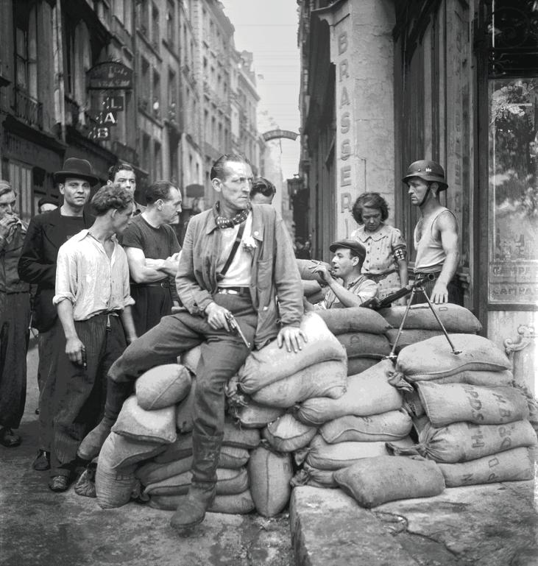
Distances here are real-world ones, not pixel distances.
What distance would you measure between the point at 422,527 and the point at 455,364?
108cm

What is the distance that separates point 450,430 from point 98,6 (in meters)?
20.1

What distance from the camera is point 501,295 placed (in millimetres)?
5852

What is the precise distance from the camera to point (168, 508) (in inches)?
165

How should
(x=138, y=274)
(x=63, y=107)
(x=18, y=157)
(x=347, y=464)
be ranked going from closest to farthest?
1. (x=347, y=464)
2. (x=138, y=274)
3. (x=18, y=157)
4. (x=63, y=107)

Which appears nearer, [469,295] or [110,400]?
[110,400]

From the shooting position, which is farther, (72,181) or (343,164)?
(343,164)

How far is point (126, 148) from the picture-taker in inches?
945

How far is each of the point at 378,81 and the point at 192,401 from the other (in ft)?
23.9

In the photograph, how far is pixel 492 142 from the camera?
5.86 m

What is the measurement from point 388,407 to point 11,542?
214 cm

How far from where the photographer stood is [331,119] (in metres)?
16.6

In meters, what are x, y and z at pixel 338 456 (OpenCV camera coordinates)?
(0.38, 0.96, 4.04)

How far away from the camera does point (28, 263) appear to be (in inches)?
200

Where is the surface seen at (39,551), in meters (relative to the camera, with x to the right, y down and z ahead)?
(-1.15, 1.34, 3.66)

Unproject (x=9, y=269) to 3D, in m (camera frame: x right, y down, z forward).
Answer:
(-2.11, -0.11, 5.96)

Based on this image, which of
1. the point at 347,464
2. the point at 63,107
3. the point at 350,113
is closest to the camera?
the point at 347,464

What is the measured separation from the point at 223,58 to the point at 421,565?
28.5 metres

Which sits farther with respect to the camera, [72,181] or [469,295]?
[469,295]

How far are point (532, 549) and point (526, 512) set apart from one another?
0.52 metres

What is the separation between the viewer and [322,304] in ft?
18.4

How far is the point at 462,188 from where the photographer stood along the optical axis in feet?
21.4

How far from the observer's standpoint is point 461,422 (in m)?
4.11
